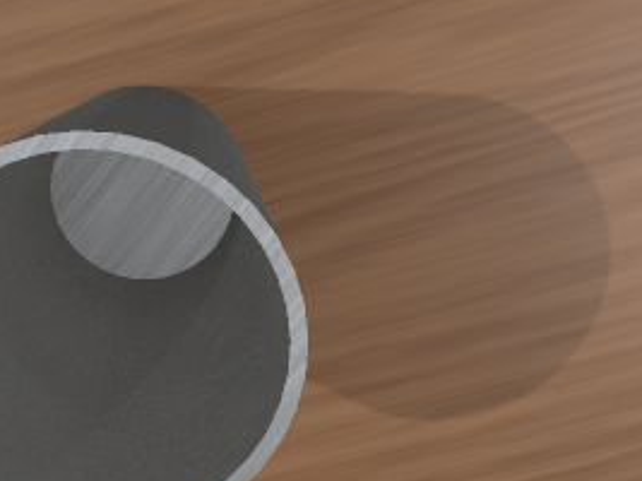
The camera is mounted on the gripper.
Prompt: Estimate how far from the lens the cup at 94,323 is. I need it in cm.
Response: About 31.3 cm from the camera.

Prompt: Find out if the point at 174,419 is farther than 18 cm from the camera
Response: Yes

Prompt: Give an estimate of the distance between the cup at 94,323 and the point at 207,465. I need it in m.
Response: Roughly 0.077 m in a straight line.

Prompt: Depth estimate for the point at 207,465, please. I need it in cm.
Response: The camera is 24.7 cm from the point at 207,465.

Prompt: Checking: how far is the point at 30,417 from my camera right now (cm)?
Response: Its depth is about 26.5 cm.

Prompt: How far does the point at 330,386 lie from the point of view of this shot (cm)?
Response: About 35.7 cm.

